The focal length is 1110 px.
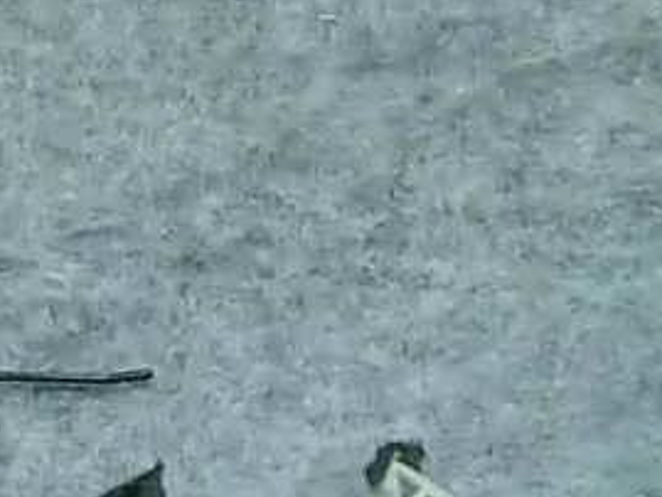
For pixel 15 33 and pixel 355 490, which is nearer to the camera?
pixel 355 490

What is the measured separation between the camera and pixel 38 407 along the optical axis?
196mm

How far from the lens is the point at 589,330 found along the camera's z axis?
19.0 cm

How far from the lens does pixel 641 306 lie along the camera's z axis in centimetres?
19.0

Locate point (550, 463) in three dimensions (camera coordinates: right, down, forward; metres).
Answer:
(0.036, 0.036, 0.187)

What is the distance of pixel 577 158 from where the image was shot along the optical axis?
19.5cm

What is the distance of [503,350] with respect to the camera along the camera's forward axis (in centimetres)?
19.1

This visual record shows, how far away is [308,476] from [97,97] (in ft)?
0.261

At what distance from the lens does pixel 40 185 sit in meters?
0.203

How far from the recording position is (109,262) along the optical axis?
0.200m

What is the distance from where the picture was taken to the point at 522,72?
198 millimetres

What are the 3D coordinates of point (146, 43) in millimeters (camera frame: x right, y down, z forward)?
(-34, -38, 206)

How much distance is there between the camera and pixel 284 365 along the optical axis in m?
0.193

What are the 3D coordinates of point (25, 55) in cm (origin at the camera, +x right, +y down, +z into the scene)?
(-5.7, -3.6, 20.8)

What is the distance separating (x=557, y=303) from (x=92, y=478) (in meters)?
0.086

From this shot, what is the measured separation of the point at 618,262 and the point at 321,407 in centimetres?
5.5

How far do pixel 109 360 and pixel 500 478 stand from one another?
2.80 inches

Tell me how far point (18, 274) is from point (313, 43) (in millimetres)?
68
